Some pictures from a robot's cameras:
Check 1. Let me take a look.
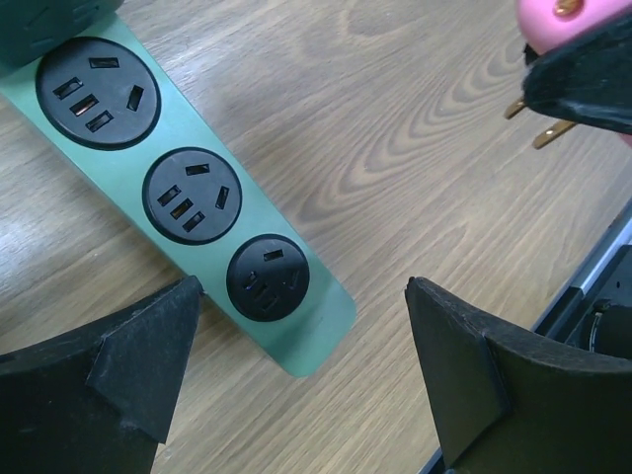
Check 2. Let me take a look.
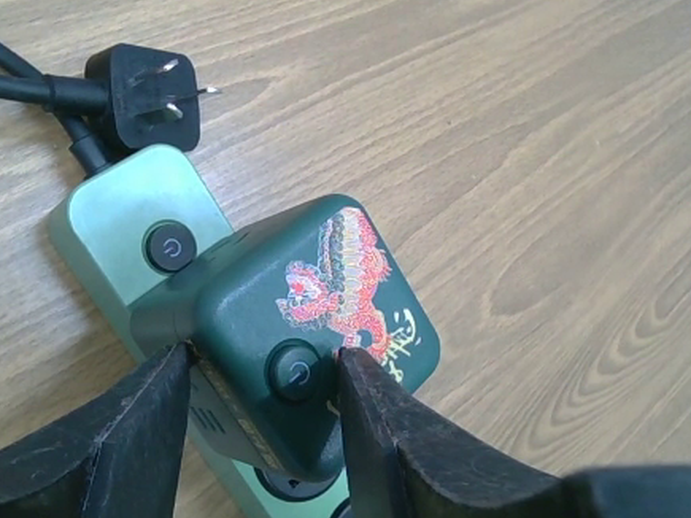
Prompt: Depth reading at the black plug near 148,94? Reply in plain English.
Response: Maybe 198 mm.

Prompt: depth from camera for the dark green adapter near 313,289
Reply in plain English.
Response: The camera is 147 mm from the dark green adapter near 313,289.

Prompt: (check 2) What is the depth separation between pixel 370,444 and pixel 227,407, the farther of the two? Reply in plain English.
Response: The gap is 43 mm.

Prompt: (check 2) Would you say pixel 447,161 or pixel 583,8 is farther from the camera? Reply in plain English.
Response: That's pixel 583,8.

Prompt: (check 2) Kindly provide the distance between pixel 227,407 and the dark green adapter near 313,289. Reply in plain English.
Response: Looks like 35 mm.

